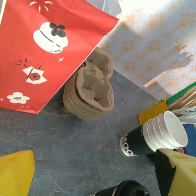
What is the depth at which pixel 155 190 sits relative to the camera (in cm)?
47.4

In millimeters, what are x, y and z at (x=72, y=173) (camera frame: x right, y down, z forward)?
(-55, 162, 339)

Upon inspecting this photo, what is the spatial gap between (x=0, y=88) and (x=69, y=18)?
0.164 metres

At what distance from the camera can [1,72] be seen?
0.725 feet

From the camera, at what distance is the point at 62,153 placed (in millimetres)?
345

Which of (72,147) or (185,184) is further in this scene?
(72,147)

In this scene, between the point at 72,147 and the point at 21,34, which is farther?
the point at 72,147

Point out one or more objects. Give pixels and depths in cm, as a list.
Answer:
- cardboard carrier [89,92]: 41.1 cm
- red bag [40,53]: 20.3 cm

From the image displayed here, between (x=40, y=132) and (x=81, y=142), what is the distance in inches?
4.06

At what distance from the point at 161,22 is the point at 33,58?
482mm

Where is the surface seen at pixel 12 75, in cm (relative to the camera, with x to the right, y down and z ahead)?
(-12.5, -3.2, 22.8)

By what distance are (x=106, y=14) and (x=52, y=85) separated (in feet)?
0.466

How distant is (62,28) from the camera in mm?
180

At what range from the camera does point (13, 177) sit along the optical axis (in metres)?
0.070

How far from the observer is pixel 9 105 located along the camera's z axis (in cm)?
29.8

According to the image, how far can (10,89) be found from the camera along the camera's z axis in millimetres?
252

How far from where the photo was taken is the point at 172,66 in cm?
67.0

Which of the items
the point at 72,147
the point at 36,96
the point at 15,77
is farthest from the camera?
the point at 72,147
